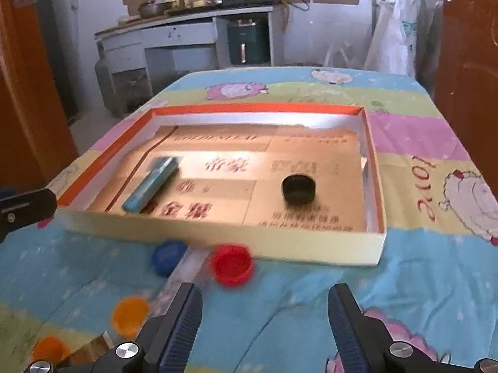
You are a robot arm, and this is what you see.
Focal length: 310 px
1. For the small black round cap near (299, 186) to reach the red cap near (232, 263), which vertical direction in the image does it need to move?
down
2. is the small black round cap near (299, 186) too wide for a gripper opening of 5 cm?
no
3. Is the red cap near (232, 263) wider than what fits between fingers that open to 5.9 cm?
no
